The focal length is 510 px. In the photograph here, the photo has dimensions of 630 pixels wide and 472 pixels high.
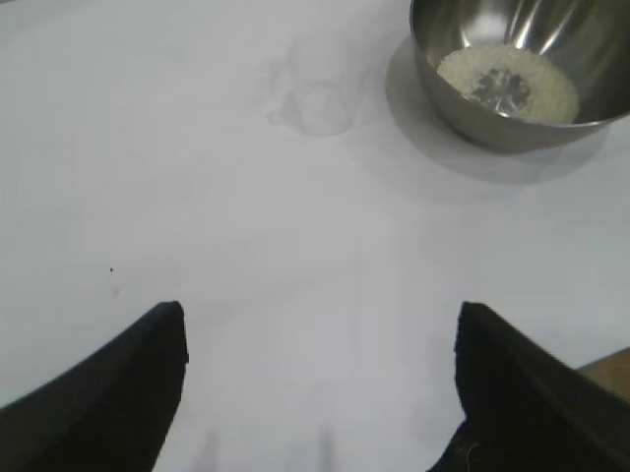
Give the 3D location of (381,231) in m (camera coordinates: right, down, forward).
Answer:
(0.050, 0.007, 0.429)

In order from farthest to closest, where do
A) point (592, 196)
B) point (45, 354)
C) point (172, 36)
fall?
1. point (172, 36)
2. point (592, 196)
3. point (45, 354)

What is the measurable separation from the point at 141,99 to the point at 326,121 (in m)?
0.178

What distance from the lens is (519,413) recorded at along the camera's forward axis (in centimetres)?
9.1

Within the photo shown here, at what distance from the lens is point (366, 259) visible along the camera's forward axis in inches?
16.43

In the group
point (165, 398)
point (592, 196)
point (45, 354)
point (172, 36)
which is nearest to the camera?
point (165, 398)

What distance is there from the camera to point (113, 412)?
0.279 ft

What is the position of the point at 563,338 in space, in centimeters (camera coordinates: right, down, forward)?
(18.5, 8.9, 39.1)

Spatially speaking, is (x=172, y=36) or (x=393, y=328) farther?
(x=172, y=36)

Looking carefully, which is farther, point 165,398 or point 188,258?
point 188,258

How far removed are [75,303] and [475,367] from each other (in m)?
0.366

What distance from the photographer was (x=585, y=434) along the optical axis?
0.071 meters

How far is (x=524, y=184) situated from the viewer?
0.452 meters

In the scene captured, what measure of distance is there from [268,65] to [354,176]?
15.4 cm

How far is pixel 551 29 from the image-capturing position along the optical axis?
0.500m

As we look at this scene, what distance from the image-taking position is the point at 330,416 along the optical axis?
1.189 ft

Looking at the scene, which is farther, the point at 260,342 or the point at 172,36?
the point at 172,36

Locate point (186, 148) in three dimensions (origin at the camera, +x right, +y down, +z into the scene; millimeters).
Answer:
(-123, -67, 464)

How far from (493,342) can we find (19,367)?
384mm

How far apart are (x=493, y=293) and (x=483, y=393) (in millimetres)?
317

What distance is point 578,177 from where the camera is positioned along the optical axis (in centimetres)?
45.6

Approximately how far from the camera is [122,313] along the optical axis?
0.394 m

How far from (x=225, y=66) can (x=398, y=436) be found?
1.222 ft
